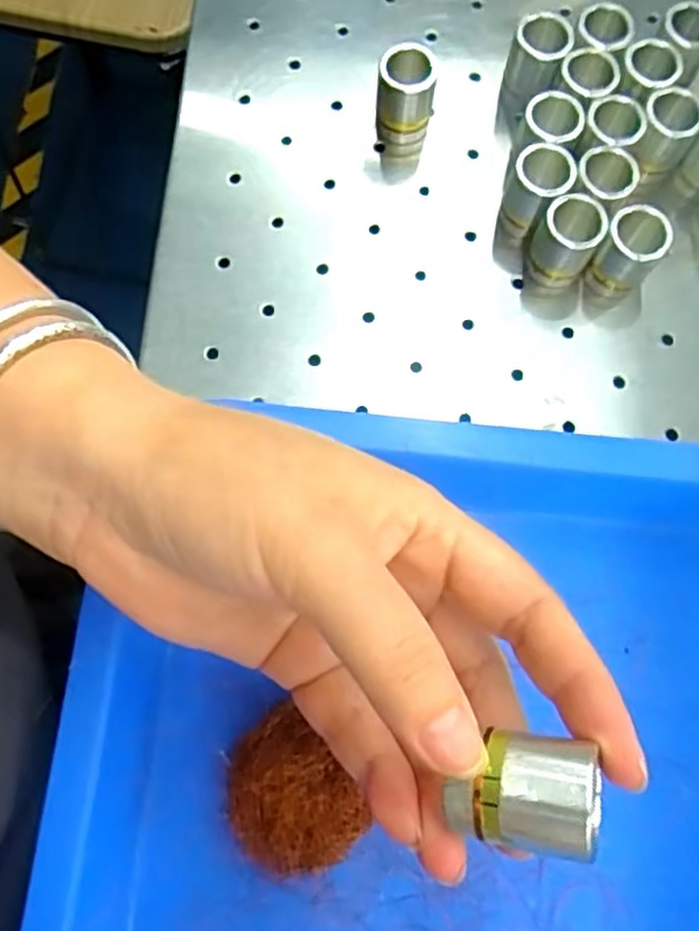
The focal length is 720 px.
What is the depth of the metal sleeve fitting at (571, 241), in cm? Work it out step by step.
Edge pixels: (591, 197), (534, 285)
True size ≈ 4.0 cm
Size in the image = √((591 - 534)² + (285 - 197)²) = 105 px
Distance from the camera = focal length · true size / size in the image = 720 · 4.0 / 105 = 27.4 cm
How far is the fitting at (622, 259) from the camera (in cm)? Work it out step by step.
Edge pixels: (649, 205), (592, 314)
True size ≈ 4.7 cm
Size in the image = √((649 - 592)² + (314 - 205)²) = 123 px
Distance from the camera = focal length · true size / size in the image = 720 · 4.7 / 123 = 27.5 cm
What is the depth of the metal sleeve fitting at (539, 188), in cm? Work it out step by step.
Edge pixels: (569, 152), (500, 223)
True size ≈ 3.9 cm
Size in the image = √((569 - 500)² + (223 - 152)²) = 99 px
Distance from the camera = focal length · true size / size in the image = 720 · 3.9 / 99 = 28.4 cm
